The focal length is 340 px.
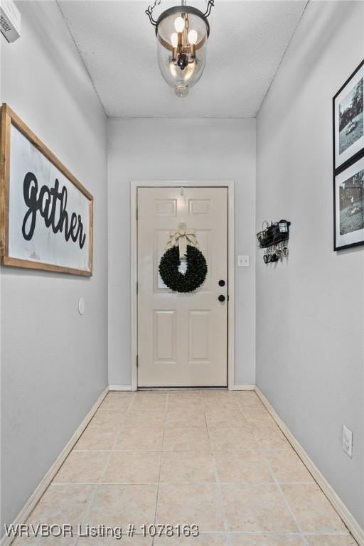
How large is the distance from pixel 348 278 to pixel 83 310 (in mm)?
1748

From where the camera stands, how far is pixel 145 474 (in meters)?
1.87

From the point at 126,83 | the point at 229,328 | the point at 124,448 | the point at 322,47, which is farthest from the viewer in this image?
the point at 229,328

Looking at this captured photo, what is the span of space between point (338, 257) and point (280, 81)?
165 cm

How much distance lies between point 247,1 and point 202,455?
105 inches

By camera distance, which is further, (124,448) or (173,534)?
(124,448)

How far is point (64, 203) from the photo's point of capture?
2.06 meters

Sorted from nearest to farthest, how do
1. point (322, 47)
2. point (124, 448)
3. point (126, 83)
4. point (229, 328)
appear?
point (322, 47), point (124, 448), point (126, 83), point (229, 328)

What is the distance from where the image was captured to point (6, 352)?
4.56 feet

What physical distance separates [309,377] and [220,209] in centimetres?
185

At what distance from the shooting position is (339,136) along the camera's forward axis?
160 centimetres

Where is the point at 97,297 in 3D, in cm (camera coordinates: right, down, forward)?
(-71, 21, 287)

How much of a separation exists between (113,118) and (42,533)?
320 cm

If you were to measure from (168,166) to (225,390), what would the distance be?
222 cm

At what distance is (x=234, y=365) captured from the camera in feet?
10.8

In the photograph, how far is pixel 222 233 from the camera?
10.9 ft

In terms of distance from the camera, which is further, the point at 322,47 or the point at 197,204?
the point at 197,204

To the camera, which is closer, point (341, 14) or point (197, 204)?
point (341, 14)

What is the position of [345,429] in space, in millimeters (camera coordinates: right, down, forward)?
(733, 698, 1533)

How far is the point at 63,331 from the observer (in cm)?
206

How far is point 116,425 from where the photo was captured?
250cm

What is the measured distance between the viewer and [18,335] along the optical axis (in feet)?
4.87

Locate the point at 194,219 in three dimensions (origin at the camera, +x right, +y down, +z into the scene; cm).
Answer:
(12, -52, 331)
